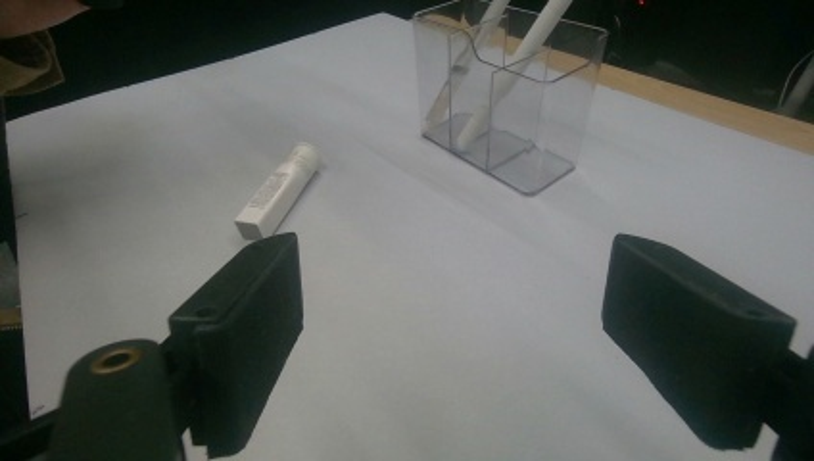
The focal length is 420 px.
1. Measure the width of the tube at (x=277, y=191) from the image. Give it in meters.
0.024
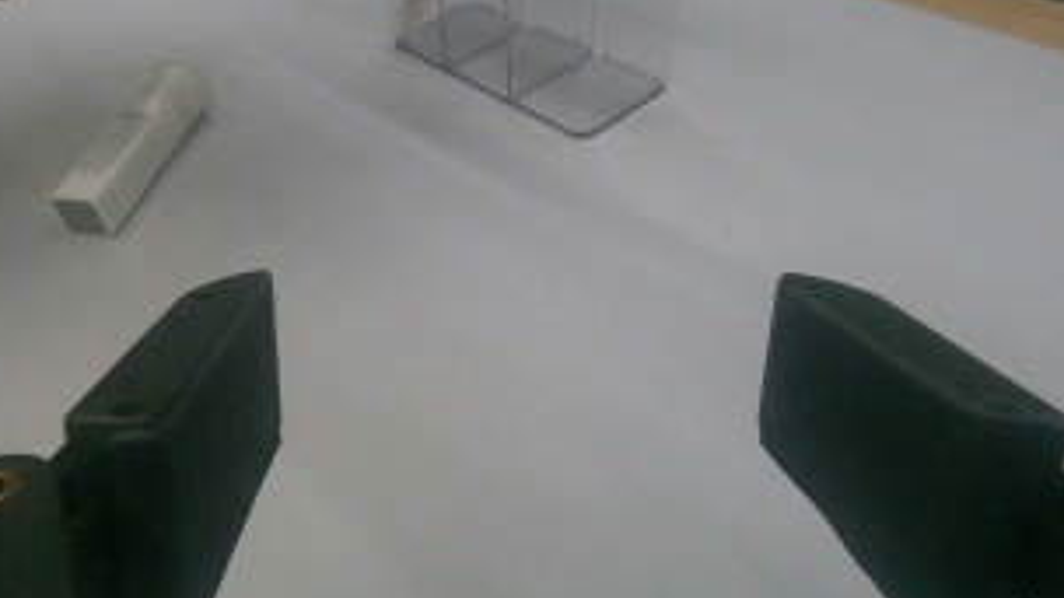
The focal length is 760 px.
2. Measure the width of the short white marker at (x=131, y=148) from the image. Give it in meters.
0.025
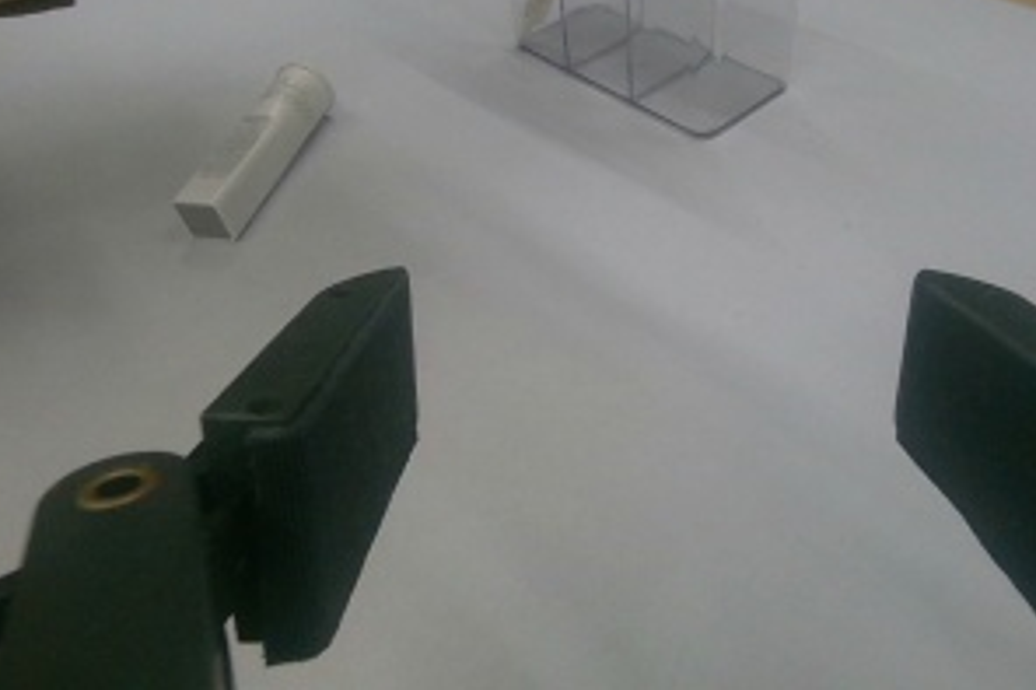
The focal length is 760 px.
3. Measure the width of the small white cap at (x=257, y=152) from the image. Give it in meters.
0.023
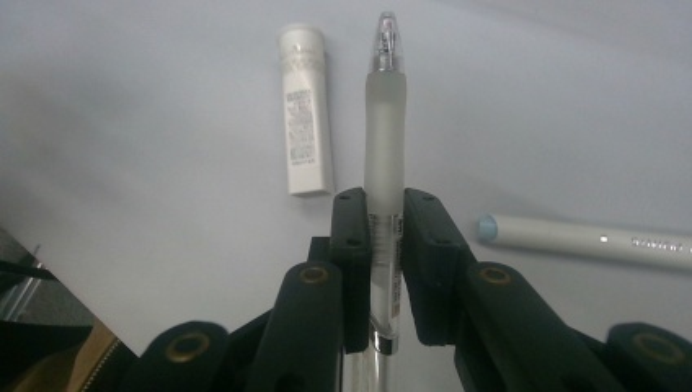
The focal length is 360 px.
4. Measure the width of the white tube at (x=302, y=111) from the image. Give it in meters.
0.023
